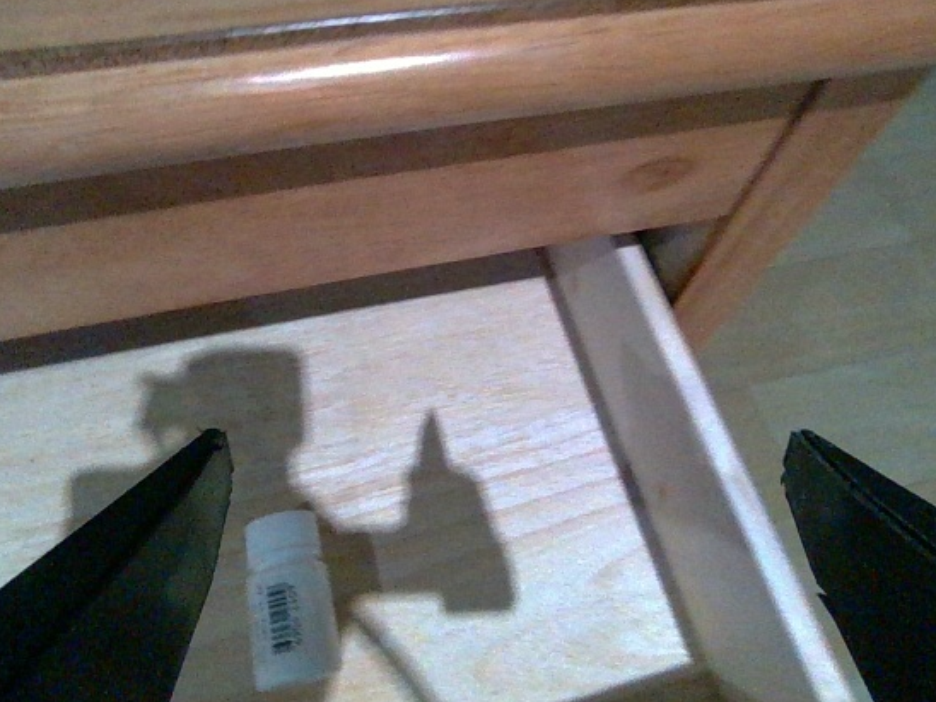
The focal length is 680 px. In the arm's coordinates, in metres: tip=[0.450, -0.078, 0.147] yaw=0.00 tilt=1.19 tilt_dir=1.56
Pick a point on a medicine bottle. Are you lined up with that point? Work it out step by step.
Medicine bottle: pixel (291, 598)
Going straight down, the gripper lands at: (446, 684)
Offset right in the image ≈ -0.056 m
Offset up in the image ≈ 0.019 m
Image right, in the arm's axes = (cos(yaw), sin(yaw)) = (cos(0.00), sin(0.00)) = (1.000, 0.000)
Image up, in the arm's axes = (-sin(yaw), cos(yaw)) = (0.000, 1.000)
Move = offset right · image right + offset up · image up = -0.056 · (1.000, 0.000) + 0.019 · (0.000, 1.000) = (-0.056, 0.019) m
Goal = tip + move = (0.450, -0.078) + (-0.056, 0.019) = (0.394, -0.059) m
Distance to move = √((-0.056)² + 0.019²) = 0.059 m
Lined up (within 0.02 m)? 0.059 ≥ 0.02, so no
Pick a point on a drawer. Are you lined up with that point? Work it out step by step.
Drawer: pixel (651, 432)
Going straight down, the gripper lands at: (446, 684)
Offset right in the image ≈ 0.080 m
Offset up in the image ≈ 0.084 m
Image right, in the arm's axes = (cos(yaw), sin(yaw)) = (cos(0.00), sin(0.00)) = (1.000, 0.000)
Image up, in the arm's axes = (-sin(yaw), cos(yaw)) = (0.000, 1.000)
Move = offset right · image right + offset up · image up = 0.080 · (1.000, 0.000) + 0.084 · (0.000, 1.000) = (0.080, 0.084) m
Goal = tip + move = (0.450, -0.078) + (0.080, 0.084) = (0.530, 0.006) m
Distance to move = √(0.080² + 0.084²) = 0.116 m
Lined up (within 0.02 m)? 0.116 ≥ 0.02, so no
